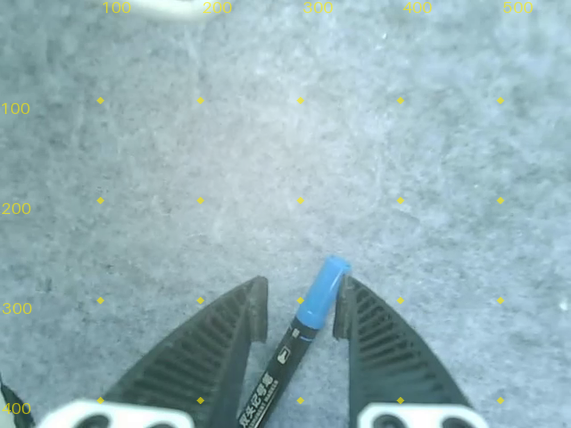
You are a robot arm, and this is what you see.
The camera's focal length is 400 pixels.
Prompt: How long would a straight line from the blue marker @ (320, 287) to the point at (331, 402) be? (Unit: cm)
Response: approximately 4.7 cm

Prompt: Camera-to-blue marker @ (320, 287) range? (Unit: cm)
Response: approximately 13.7 cm

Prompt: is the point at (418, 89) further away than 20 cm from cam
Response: nope

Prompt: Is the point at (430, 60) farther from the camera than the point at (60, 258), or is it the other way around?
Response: the point at (60, 258)

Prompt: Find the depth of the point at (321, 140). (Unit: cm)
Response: approximately 13.7 cm

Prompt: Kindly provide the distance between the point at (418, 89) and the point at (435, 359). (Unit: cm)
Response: approximately 8.3 cm

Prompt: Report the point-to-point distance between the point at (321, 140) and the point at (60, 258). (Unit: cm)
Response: approximately 11.3 cm

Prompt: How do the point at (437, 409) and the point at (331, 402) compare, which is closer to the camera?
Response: the point at (437, 409)

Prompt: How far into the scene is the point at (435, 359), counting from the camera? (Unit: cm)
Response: approximately 9.2 cm

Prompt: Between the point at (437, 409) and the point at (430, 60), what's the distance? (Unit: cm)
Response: approximately 10.2 cm

